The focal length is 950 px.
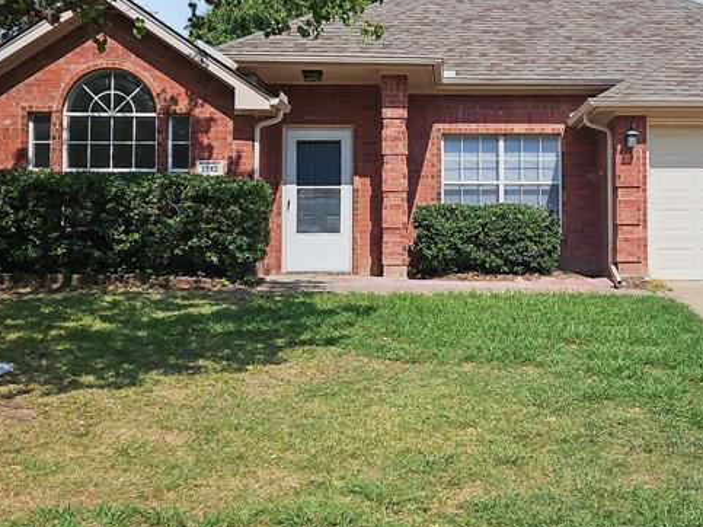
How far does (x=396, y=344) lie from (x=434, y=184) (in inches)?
289

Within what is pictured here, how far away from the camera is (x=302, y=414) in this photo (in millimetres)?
6736

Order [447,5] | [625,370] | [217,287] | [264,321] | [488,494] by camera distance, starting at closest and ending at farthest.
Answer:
[488,494] → [625,370] → [264,321] → [217,287] → [447,5]

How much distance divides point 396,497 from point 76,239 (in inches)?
377

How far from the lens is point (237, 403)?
23.4 feet

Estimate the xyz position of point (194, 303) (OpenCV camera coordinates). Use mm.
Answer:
(-1830, 460, 11880)

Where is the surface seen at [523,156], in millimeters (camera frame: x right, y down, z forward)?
(2932, -1825, 15995)

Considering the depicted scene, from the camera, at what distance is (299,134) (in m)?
16.3

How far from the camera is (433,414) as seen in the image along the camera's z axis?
6567 mm

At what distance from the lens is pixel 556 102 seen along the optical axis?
15.9 meters

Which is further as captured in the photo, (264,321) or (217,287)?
(217,287)

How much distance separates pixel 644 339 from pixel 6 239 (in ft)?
28.5

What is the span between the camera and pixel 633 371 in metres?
7.65

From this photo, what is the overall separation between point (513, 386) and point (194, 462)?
2.63 metres

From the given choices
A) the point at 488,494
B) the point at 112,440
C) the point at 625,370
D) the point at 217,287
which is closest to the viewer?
the point at 488,494

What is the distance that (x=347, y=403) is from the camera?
6.97m

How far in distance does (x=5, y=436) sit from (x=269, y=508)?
95.4 inches

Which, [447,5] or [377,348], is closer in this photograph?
[377,348]

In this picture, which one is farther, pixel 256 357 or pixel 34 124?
pixel 34 124

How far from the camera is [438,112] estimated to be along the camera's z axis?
16.1 meters

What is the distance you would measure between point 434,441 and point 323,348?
10.8 feet

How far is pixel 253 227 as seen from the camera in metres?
13.7

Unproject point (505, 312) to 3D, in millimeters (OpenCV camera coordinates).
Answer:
(1759, 557, 10765)
